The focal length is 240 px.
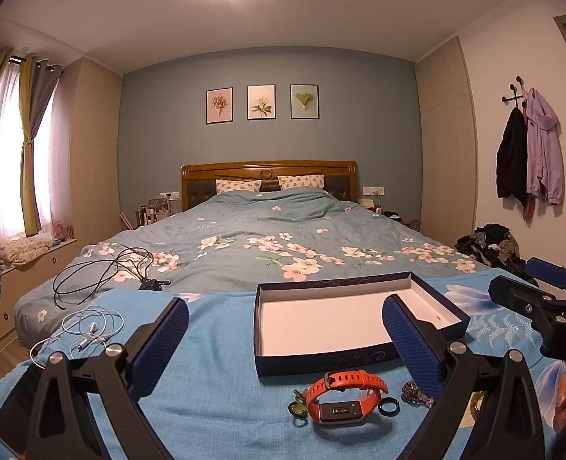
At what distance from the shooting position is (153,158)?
2.366 metres

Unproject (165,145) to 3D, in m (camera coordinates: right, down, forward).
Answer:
(-1.308, -0.939, 2.337)

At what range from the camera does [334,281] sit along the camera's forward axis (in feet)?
1.371

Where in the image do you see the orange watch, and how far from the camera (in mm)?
(343, 395), 200 mm

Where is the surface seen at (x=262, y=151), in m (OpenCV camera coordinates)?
(-0.215, -0.802, 2.381)

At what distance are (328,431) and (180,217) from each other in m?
1.642

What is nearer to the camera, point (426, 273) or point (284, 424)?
point (284, 424)

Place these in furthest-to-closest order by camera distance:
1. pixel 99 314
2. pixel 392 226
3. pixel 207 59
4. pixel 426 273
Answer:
pixel 207 59 → pixel 392 226 → pixel 426 273 → pixel 99 314

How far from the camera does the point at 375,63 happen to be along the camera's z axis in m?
2.145

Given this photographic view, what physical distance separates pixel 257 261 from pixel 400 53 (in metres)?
2.877

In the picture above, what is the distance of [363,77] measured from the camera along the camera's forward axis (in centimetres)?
219.3

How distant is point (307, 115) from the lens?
2300 mm

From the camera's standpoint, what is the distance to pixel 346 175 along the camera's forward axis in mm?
2354

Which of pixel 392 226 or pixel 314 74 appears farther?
pixel 314 74

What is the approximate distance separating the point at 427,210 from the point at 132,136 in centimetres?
354.5

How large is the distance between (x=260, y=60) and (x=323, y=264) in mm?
2442

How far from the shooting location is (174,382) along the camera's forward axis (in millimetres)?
210

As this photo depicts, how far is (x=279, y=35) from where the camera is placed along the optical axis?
188.0cm
